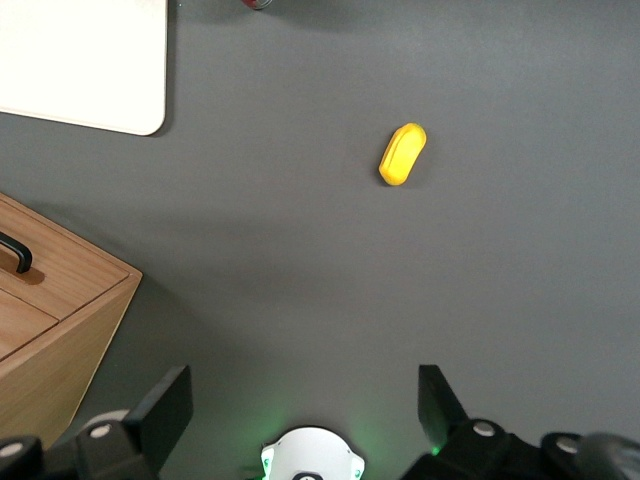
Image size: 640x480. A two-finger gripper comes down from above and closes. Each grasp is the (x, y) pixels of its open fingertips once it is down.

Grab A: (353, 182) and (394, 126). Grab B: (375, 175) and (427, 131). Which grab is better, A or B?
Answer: B

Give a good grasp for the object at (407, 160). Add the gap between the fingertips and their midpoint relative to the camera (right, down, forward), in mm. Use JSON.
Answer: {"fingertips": [[380, 143], [418, 162]], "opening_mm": 56, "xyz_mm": [99, -116, 509]}

